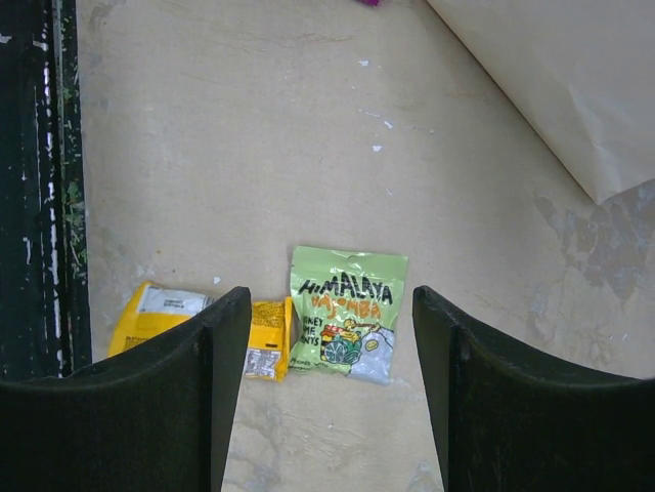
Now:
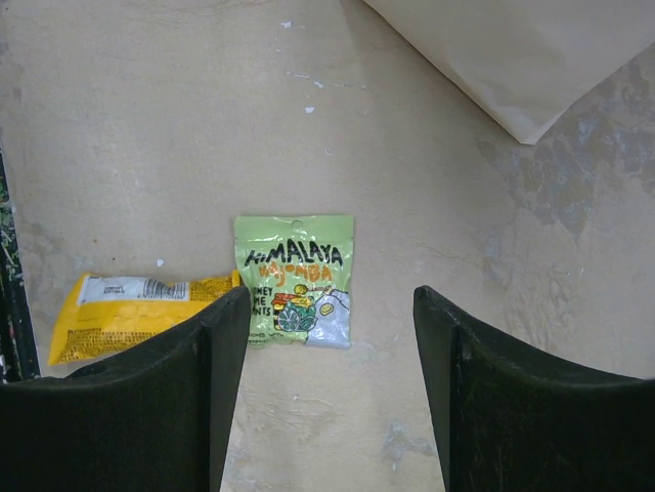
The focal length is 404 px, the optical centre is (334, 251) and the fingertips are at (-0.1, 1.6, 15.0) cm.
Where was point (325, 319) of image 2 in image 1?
[369, 354]
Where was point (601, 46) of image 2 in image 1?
out of view
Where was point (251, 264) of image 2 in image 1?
[304, 293]
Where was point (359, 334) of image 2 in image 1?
[399, 373]
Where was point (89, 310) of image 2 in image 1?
[148, 319]
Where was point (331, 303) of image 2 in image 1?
[376, 340]
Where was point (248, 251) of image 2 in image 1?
[303, 280]
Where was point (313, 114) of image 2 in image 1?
[380, 153]
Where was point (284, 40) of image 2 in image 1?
[359, 78]
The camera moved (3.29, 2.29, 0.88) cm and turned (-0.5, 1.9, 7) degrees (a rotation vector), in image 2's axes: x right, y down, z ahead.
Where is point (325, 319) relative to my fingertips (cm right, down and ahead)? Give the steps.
In image 1: (369, 354)
Lens distortion: small
Without the rotation = (369, 354) rotated by (0.5, -1.9, -7) degrees = (368, 346)
Shift in x = 368 - 325 = 43 px
Pixels from centre = 368 - 334 = 34 px
Depth = (focal length · move right - pixels from centre · move ahead) / shift = (404 · 3.29 - 34 · 0.88) / 43 = (1329.16 - 29.92) / 43 = 1299.24 / 43 = 30.2 cm
Right of the camera = (x - centre x) · depth / focal length = (325 - 334) · 30.2 / 404 = -0.7 cm
Down from the camera = (y - centre y) · depth / focal length = (319 - 251) · 30.2 / 404 = 5.1 cm
From the fingertips = (right, down, depth) - fingertips = (-0.7, 5.1, 30.2) - (-0.1, 1.6, 15.0) = (-0.6, 3.5, 15.2) cm
Between the fingers? no
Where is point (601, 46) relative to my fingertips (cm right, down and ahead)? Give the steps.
In image 1: out of view, so can't triangulate
Estimated depth ≈ 23.0 cm
Right of the camera ≈ 15.5 cm
Down from the camera ≈ -11.8 cm
From the fingertips = (right, down, depth) - fingertips = (15.5, -11.8, 23.0) - (-0.1, 1.6, 15.0) = (15.6, -13.4, 8.0) cm
Between the fingers? no
